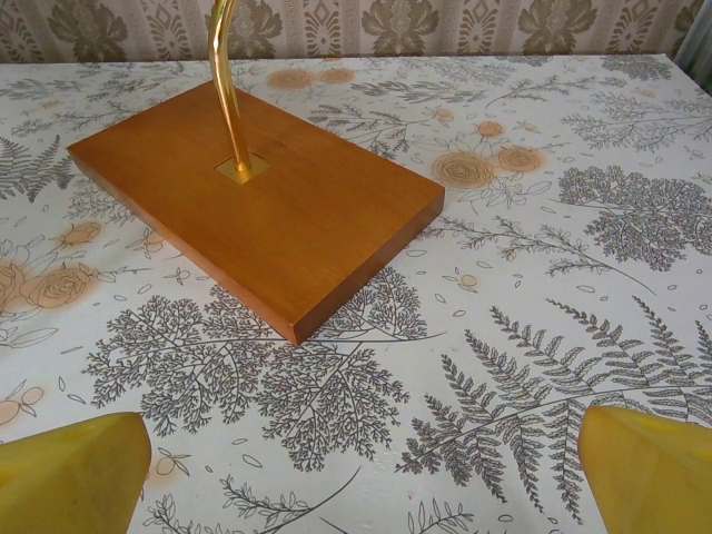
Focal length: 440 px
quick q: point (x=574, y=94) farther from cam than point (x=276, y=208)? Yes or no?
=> yes
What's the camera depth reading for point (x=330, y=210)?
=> 232 mm
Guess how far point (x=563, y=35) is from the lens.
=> 400 mm
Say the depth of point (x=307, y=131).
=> 282 mm
